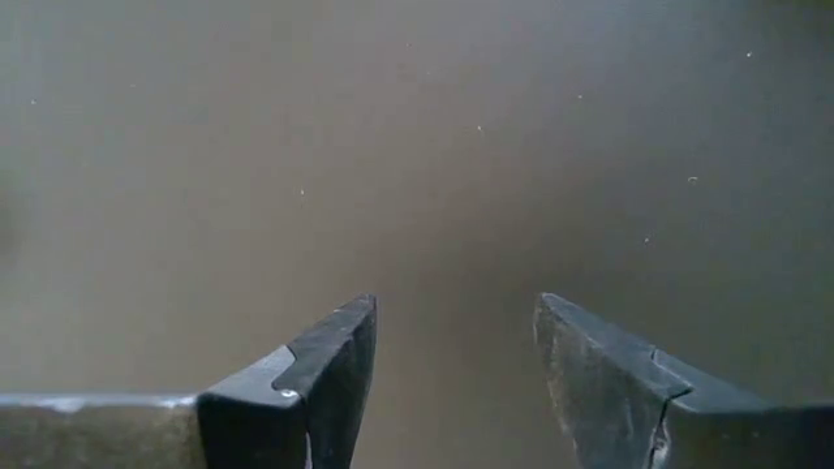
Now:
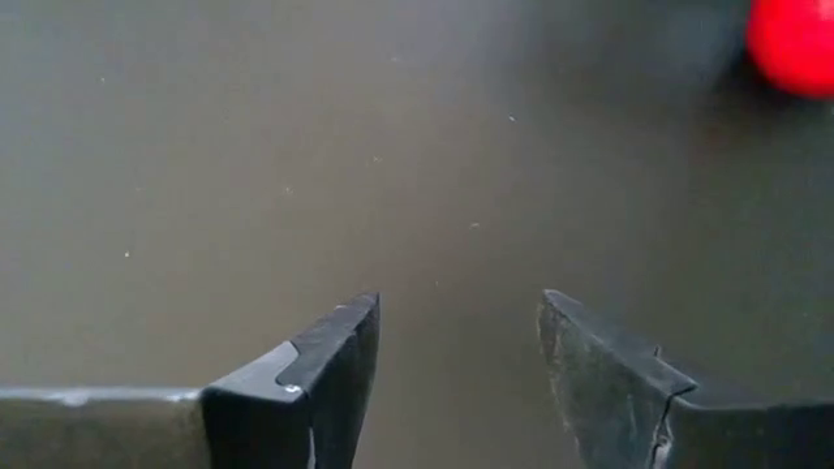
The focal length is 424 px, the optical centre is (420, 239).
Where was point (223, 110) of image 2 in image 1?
[414, 33]
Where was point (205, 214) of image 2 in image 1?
[393, 151]
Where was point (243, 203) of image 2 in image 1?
[436, 141]
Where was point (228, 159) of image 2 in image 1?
[420, 91]
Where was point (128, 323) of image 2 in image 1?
[312, 264]
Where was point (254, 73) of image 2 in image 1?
out of view
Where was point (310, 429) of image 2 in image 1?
on the gripper
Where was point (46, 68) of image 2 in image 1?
out of view
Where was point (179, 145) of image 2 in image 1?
[364, 72]
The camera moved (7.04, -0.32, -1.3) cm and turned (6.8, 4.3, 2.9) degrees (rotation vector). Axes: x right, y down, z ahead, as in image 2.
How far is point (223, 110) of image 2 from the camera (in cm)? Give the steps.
Match in image 1: (414, 33)
Lens distortion: small
Without the rotation = (414, 33) rotated by (-6.8, -4.3, -2.9) degrees = (374, 93)
Disparity in x = 374 - 223 = 151 px
Pixels from centre = 374 - 420 = -46 px
Depth = (focal length * move right - pixels from centre * move ahead) / disparity = (424 * 7.04 - (-46) * (-1.3)) / 151 = (2984.96 - 59.8) / 151 = 2925.16 / 151 = 19.4 cm
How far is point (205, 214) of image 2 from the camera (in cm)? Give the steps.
Match in image 1: (393, 151)
Lens distortion: small
Without the rotation = (393, 151) rotated by (-6.8, -4.3, -2.9) degrees = (358, 204)
Disparity in x = 358 - 205 = 153 px
Pixels from centre = 358 - 420 = -62 px
Depth = (focal length * move right - pixels from centre * move ahead) / disparity = (424 * 7.04 - (-62) * (-1.3)) / 153 = (2984.96 - 80.6) / 153 = 2904.36 / 153 = 19.0 cm
